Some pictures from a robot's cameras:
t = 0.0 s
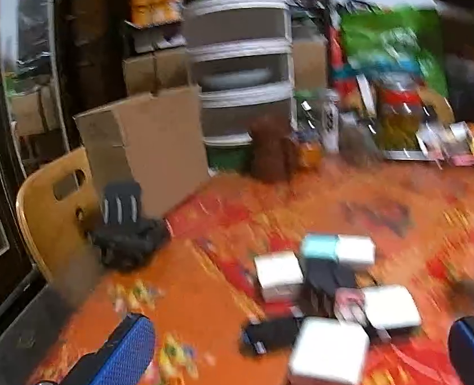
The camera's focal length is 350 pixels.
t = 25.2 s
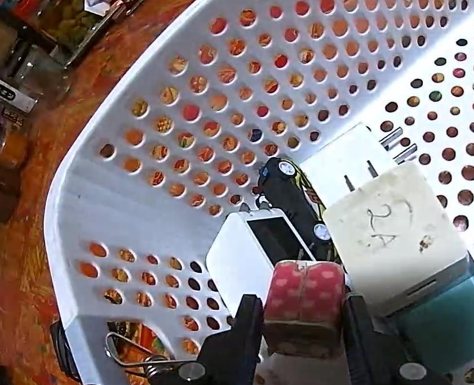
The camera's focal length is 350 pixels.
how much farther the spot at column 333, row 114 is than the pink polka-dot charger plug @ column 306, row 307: 0.10 meters
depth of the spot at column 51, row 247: 0.14 meters
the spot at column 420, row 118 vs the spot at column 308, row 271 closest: The spot at column 308, row 271
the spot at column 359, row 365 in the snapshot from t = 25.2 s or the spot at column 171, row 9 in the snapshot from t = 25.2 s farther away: The spot at column 171, row 9 in the snapshot from t = 25.2 s
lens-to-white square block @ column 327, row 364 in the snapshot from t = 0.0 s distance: 0.26 meters
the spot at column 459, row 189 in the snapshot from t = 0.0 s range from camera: 0.63 meters
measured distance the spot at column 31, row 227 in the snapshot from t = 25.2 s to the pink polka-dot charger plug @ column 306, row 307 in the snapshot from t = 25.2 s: 0.51 meters
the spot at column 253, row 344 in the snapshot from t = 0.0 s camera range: 0.33 meters
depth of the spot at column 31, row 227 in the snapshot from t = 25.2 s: 0.48 meters
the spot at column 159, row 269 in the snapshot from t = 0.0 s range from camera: 0.52 meters
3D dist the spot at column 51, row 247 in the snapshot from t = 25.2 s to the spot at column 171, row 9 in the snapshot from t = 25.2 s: 0.43 meters
